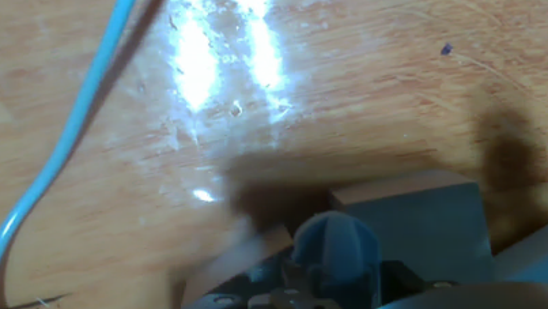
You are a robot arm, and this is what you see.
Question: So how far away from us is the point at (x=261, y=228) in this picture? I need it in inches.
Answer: Close to 10.9 in.

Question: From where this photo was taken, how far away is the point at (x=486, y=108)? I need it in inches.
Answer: About 11.1 in.

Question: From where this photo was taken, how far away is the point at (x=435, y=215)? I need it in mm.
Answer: Somewhere near 231 mm.

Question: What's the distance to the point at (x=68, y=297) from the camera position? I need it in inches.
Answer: Estimated at 10.8 in.

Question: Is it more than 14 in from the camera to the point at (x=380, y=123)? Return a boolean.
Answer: False

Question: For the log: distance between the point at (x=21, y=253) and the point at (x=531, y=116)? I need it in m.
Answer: Close to 0.236 m.

